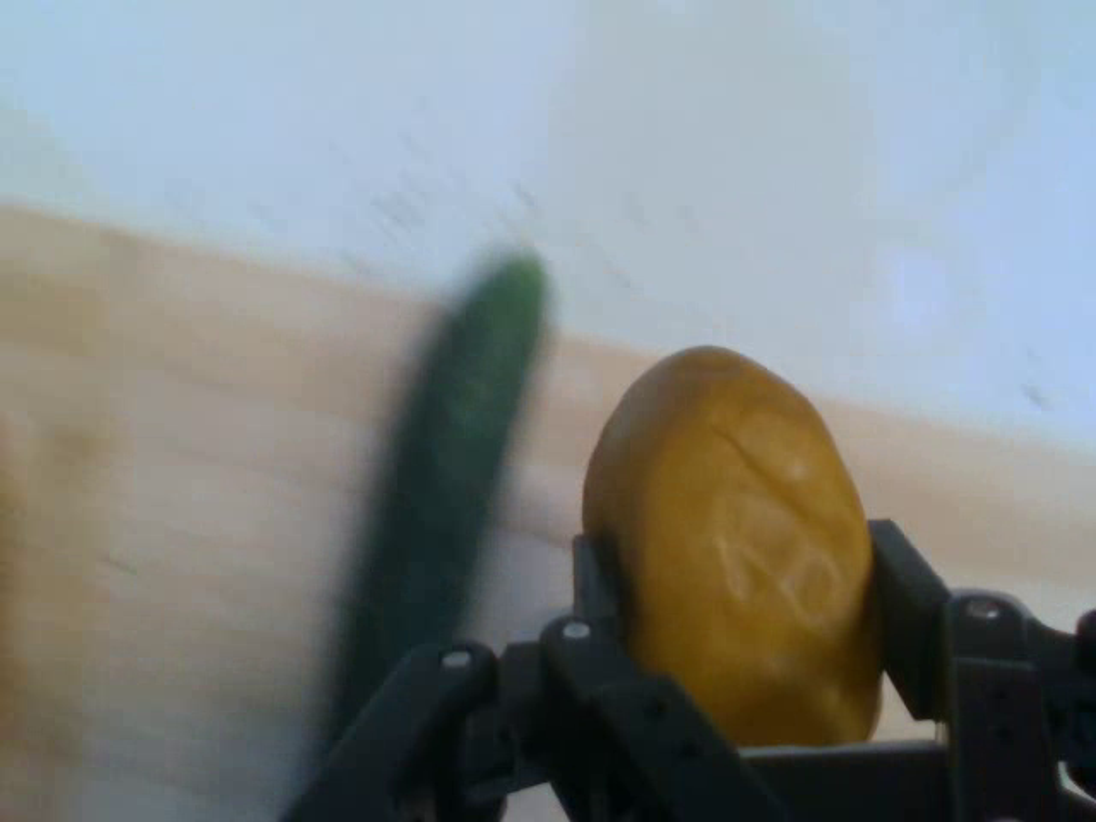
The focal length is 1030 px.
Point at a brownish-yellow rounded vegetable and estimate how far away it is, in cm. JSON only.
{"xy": [721, 504], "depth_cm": 16.3}
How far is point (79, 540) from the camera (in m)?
0.323
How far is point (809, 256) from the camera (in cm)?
36.8
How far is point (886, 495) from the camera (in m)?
0.343
